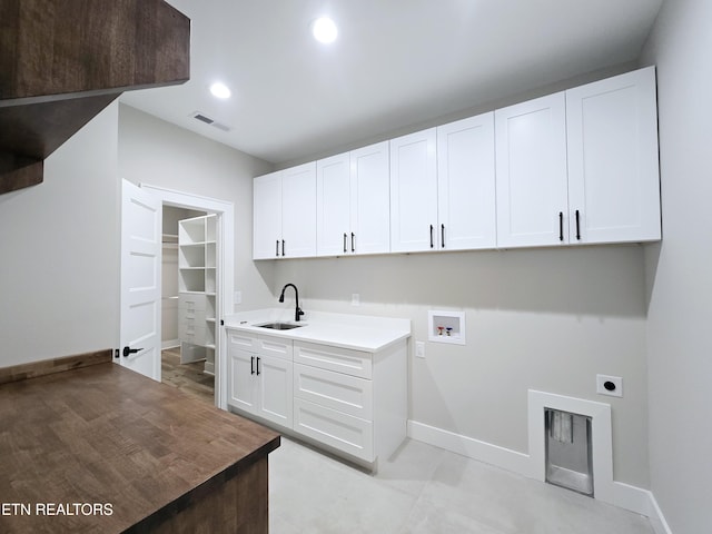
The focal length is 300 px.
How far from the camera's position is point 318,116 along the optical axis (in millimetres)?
2479

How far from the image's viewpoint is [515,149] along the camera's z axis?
1.90 metres

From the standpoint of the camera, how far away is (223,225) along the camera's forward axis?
3.06 meters

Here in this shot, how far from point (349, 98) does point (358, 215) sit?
2.88 feet

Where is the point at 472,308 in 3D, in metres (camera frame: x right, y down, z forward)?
(0.89, 0.32, 2.30)

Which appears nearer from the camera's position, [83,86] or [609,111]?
[83,86]

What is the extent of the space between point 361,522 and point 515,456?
1163mm

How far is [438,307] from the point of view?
2438 mm

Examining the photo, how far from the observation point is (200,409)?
89cm

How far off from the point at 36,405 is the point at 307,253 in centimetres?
210

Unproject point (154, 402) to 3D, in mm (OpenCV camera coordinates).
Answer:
(-628, 420, 932)

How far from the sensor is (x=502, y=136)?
6.38 ft

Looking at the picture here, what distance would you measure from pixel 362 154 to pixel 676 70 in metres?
1.83

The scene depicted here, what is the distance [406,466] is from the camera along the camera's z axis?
214 centimetres

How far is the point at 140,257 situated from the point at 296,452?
1.85 meters

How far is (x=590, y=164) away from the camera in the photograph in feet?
5.53

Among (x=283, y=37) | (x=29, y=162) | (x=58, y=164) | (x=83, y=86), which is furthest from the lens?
(x=283, y=37)

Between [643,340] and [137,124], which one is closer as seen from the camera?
[643,340]

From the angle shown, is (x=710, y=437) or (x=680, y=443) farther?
(x=680, y=443)

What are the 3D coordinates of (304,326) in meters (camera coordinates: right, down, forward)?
(-0.50, 0.57, 2.88)

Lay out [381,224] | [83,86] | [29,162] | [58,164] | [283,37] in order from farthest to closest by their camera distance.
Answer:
[381,224] > [283,37] > [58,164] > [29,162] > [83,86]

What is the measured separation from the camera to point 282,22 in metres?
1.54

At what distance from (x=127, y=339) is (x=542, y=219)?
271 cm
